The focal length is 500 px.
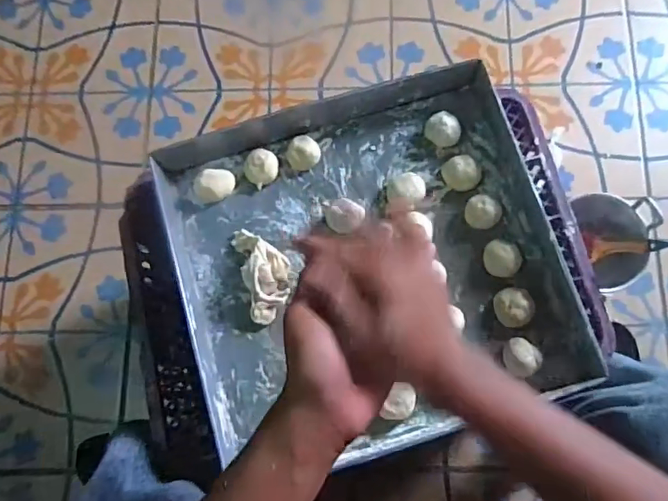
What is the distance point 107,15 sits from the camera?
1.163m

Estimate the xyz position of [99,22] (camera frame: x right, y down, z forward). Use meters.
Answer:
(-0.488, -0.472, 1.157)

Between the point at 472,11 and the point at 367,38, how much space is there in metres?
0.230

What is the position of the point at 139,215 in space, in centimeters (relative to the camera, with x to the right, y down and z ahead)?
(-26.1, -4.4, 71.5)

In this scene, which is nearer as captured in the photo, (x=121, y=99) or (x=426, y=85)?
(x=426, y=85)

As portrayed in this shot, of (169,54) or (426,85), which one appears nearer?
(426,85)

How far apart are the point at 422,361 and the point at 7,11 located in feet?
4.160

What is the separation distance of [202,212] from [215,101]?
17.83 inches

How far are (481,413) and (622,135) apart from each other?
0.877 m

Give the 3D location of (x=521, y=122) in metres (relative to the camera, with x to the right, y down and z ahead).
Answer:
(0.267, -0.178, 0.706)

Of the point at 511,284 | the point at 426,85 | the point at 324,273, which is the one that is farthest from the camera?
the point at 426,85

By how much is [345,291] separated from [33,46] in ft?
3.671

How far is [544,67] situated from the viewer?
105.6 centimetres

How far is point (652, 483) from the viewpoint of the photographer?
31.4cm

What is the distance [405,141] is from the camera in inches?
28.03

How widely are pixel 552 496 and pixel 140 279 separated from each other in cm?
57.6

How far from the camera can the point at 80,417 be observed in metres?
0.924

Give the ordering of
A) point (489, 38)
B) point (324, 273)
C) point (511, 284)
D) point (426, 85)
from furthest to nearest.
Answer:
point (489, 38), point (426, 85), point (511, 284), point (324, 273)

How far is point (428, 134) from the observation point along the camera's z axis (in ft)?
2.294

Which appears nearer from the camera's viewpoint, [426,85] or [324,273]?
[324,273]

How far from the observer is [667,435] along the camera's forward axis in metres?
0.353

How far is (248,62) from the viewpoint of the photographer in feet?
3.655

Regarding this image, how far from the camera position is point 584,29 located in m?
1.070
